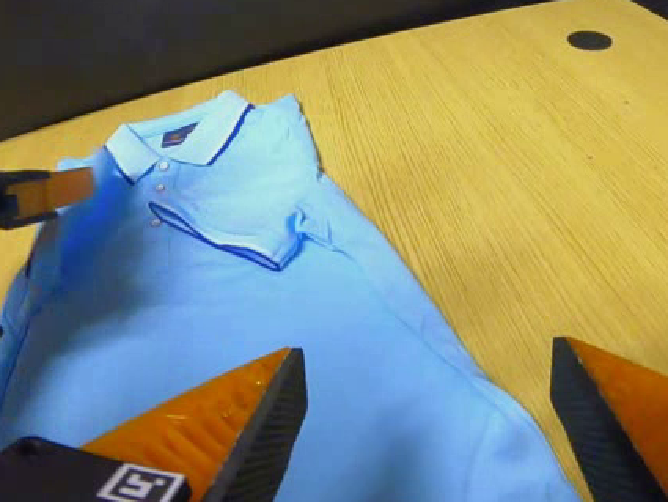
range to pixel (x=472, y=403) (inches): 10
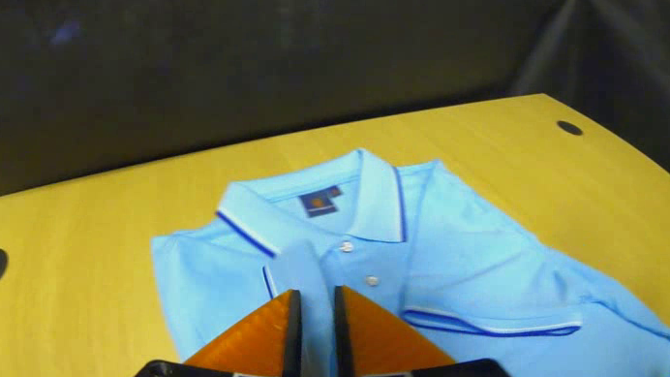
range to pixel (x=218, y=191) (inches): 10
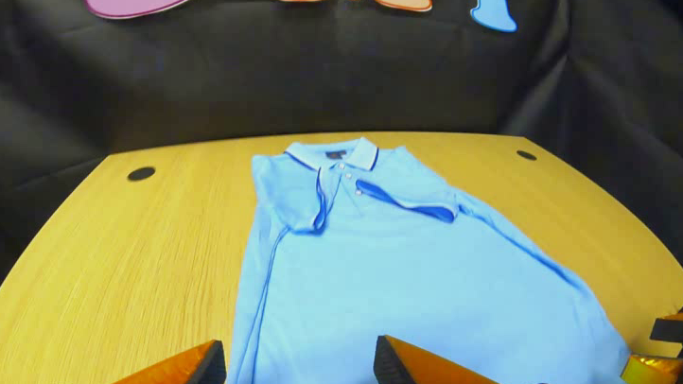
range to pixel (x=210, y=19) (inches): 17
